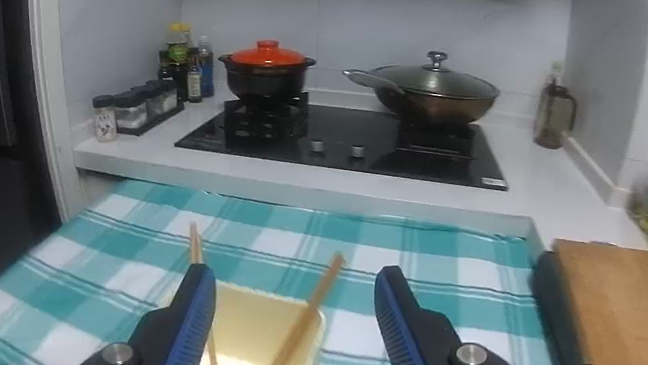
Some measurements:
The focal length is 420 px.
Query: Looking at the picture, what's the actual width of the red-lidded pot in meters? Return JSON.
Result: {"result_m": 0.221}
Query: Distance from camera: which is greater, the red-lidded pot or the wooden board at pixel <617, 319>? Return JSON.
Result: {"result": "red-lidded pot"}
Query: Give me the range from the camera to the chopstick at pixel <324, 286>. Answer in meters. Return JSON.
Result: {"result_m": 0.415}
